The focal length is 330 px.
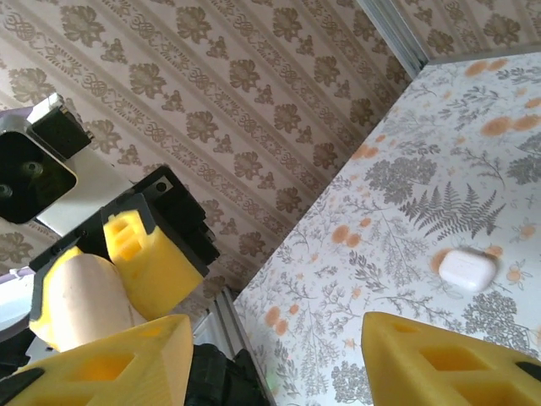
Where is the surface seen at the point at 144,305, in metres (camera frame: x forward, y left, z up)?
(0.130, 0.051, -0.041)

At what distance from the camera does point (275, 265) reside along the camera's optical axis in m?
0.72

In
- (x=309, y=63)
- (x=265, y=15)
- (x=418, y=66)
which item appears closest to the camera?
(x=265, y=15)

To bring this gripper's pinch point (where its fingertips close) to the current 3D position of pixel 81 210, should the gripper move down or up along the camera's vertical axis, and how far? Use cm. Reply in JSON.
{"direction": "up", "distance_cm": 3.1}

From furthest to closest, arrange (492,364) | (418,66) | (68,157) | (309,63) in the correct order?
1. (418,66)
2. (309,63)
3. (68,157)
4. (492,364)

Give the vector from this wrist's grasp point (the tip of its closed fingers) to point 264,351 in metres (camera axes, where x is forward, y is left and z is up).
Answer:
(0.495, 0.017, -0.230)

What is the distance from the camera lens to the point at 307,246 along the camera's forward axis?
0.68 metres

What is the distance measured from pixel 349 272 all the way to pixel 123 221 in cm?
45.1

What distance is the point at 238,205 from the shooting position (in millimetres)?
782

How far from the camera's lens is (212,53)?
669 millimetres

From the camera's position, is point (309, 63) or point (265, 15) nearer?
point (265, 15)

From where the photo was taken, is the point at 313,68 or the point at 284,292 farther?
the point at 313,68

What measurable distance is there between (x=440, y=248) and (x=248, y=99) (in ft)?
1.59

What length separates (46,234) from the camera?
25.97 inches

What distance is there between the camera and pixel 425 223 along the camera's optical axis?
0.50 meters

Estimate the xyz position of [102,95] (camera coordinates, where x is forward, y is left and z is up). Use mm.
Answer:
(625, 325, 205)

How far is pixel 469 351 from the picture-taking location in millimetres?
68

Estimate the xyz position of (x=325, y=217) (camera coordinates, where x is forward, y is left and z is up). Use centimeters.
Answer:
(69.4, -10.9, -3.2)

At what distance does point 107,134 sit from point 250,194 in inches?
12.82

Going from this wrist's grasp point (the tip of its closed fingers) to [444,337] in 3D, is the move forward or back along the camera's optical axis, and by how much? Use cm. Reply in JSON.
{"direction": "back", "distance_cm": 2.0}

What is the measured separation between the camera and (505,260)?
0.38 metres

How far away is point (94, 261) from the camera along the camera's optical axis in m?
0.12

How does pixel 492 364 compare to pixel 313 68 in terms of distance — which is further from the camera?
pixel 313 68

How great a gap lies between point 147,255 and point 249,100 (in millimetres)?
632

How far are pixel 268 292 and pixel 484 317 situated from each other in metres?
0.41

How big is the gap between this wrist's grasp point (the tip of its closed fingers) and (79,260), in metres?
0.08

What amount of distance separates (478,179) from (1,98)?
79.8cm
